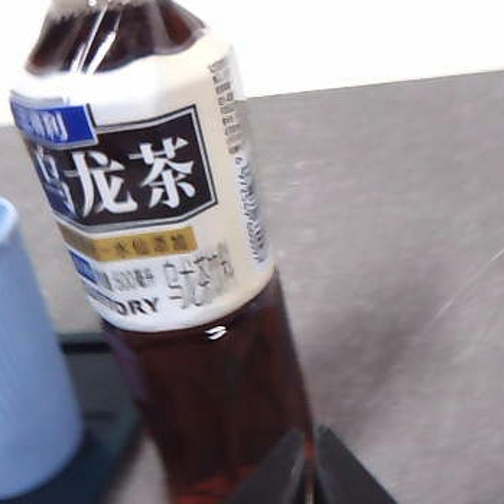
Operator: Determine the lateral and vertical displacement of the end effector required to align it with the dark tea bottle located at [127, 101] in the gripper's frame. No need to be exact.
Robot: Left: 4 centimetres / up: 6 centimetres
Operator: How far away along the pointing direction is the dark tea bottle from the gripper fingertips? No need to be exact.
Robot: 5 centimetres
